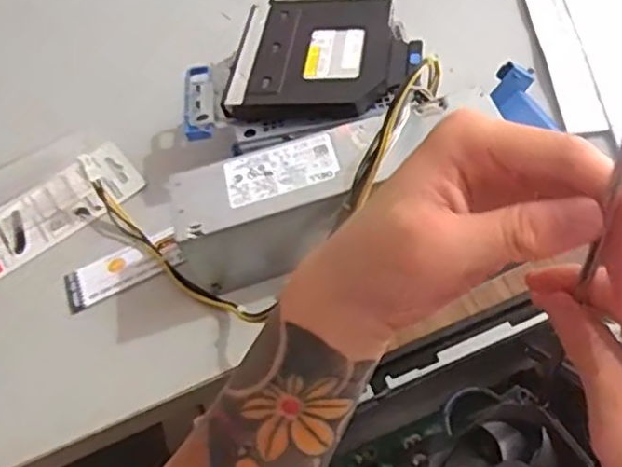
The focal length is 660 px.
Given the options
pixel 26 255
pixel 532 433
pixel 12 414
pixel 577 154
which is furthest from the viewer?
pixel 26 255

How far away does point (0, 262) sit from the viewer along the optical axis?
1.911 ft

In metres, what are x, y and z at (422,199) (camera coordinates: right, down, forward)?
(0.042, -0.013, 0.237)

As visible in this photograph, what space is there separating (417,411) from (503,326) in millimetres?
91

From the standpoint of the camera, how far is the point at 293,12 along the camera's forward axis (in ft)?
1.91

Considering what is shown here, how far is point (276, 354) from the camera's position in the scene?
0.29 meters

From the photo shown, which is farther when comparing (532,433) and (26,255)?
(26,255)

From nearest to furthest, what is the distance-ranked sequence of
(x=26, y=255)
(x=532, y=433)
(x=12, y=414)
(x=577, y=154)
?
1. (x=577, y=154)
2. (x=532, y=433)
3. (x=12, y=414)
4. (x=26, y=255)

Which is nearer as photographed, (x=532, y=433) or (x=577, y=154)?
(x=577, y=154)

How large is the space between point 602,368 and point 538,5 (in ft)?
1.58

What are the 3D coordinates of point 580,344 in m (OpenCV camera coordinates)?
(0.105, 0.043, 0.246)

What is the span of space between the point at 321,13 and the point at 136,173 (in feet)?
0.70

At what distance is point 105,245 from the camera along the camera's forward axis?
56.6cm

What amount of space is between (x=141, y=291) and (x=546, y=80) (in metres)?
0.38

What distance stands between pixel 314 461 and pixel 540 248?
15.0 centimetres

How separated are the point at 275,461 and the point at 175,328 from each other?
0.23 metres

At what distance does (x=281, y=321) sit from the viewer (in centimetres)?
28.8

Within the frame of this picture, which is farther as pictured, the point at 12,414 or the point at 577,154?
the point at 12,414

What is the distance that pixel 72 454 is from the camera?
1.611ft

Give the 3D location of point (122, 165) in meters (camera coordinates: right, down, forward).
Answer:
(-0.158, -0.062, 0.610)

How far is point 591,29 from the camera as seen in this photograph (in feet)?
1.89

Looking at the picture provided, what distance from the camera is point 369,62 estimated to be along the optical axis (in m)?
0.54

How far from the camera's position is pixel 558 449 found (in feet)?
1.12
